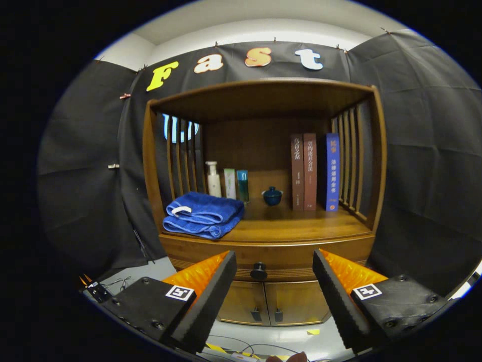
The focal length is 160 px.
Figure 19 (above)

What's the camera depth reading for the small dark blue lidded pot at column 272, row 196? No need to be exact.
54 centimetres
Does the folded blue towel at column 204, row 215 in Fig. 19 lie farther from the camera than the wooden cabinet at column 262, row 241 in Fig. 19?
yes
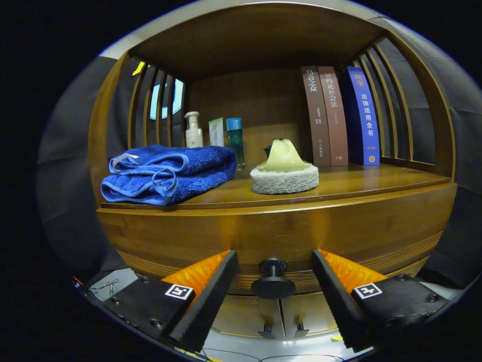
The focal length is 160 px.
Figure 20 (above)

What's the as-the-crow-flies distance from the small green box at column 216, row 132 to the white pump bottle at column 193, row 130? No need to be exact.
6 centimetres
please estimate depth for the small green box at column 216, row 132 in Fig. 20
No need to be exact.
39 centimetres
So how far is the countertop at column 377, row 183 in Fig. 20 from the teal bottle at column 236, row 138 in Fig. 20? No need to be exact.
32 centimetres
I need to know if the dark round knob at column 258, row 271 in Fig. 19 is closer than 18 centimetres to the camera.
no
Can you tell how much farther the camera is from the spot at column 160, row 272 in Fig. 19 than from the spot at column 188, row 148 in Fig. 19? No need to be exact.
41 centimetres
